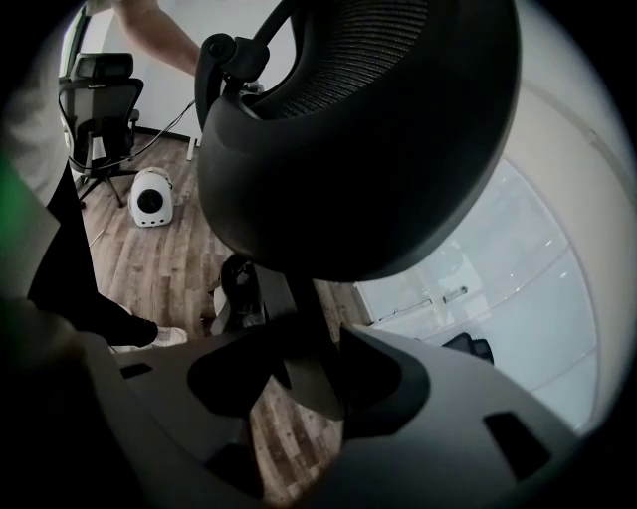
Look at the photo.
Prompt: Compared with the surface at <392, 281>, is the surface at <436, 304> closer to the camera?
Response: Yes.

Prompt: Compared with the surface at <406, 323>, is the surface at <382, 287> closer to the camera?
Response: No.

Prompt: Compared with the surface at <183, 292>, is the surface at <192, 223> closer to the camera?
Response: No.

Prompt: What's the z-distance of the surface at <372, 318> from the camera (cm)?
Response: 178

